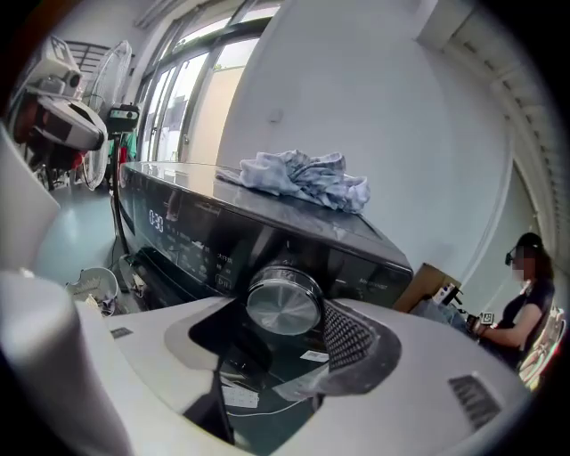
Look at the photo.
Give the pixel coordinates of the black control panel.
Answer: (177,236)
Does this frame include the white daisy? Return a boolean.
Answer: false
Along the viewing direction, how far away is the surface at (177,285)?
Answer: About 11.1 centimetres.
